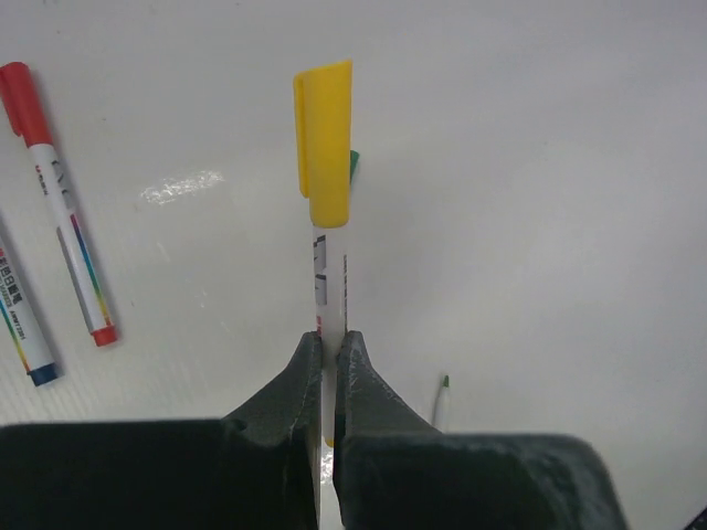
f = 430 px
Report the depth value at point 21,449.
0.034 m

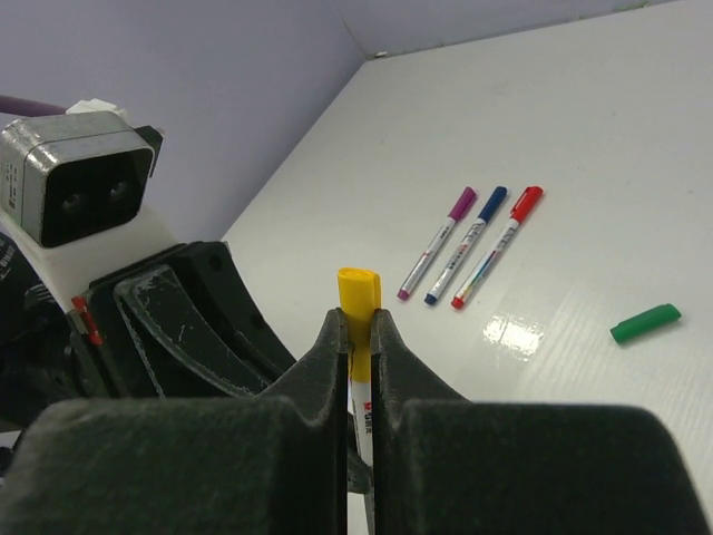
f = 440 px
Report the depth value at point 213,395.
0.166 m

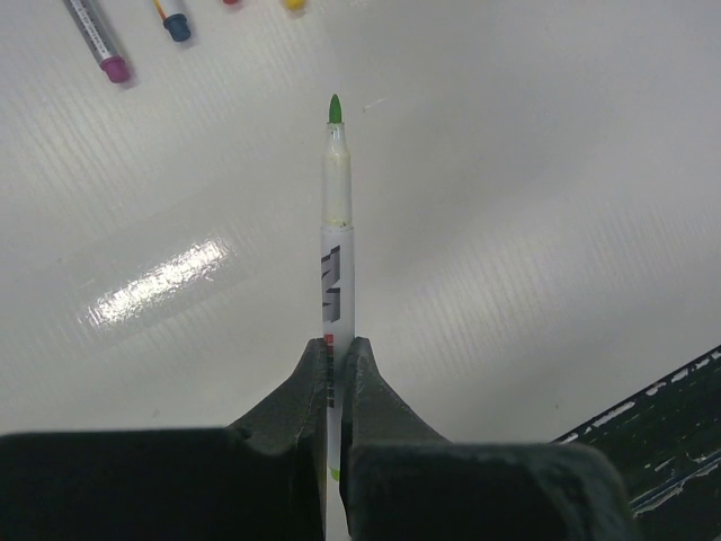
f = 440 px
Report the depth value at point 560,82.
0.230 m

